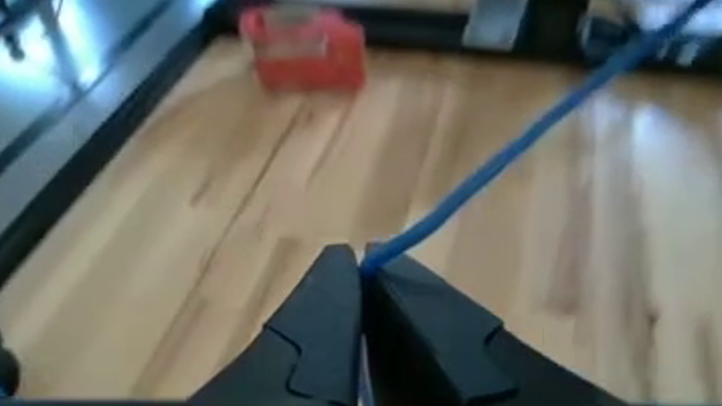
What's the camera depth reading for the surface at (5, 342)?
427mm
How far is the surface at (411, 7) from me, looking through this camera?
726mm
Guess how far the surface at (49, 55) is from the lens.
2427mm
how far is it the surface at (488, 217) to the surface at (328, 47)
225mm
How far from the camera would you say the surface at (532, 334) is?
423mm
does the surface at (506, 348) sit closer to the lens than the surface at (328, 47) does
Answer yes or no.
yes
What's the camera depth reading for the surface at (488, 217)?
503mm
